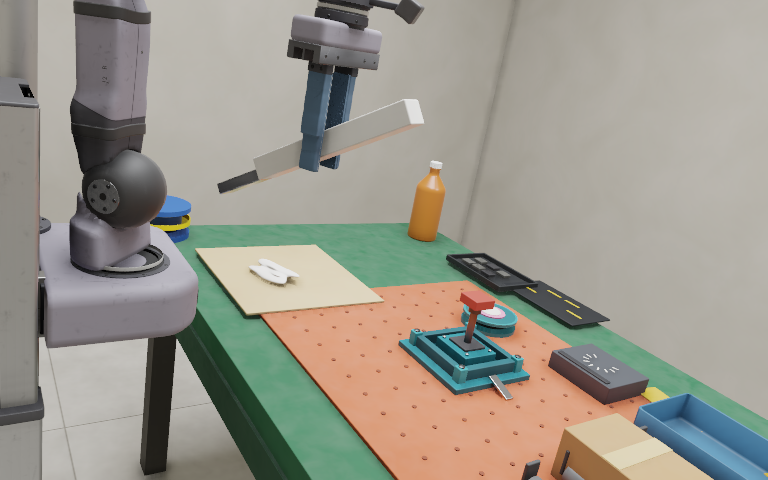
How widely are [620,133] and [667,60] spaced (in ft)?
1.135

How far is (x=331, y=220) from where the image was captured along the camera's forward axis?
10.091 ft

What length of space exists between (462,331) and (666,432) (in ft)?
1.324

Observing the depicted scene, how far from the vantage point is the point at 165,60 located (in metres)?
2.407

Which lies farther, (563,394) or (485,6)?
(485,6)

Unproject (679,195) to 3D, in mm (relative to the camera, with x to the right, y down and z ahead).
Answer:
(1187, -179, 2482)

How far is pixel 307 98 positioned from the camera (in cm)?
73.6

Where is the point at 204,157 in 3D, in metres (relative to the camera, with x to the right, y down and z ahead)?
(-0.762, -0.350, 2.624)

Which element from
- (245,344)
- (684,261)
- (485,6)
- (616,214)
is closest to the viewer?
(245,344)

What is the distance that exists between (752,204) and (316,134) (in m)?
2.075

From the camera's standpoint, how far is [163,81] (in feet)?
7.973

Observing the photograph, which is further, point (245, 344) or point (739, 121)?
point (739, 121)

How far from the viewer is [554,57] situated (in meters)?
2.996

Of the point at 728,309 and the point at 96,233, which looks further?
the point at 728,309

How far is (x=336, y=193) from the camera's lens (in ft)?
9.959

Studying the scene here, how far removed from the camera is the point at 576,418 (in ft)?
3.447

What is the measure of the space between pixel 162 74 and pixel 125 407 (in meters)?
1.261

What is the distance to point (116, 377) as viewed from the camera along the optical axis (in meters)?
2.170

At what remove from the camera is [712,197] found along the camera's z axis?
2371 mm

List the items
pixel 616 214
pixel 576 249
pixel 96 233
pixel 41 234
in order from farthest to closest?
pixel 576 249, pixel 616 214, pixel 41 234, pixel 96 233

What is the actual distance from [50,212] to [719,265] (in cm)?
257.2

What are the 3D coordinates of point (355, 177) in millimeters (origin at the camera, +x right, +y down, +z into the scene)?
(-141, -310, 3061)

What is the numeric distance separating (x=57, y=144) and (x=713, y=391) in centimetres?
226.5
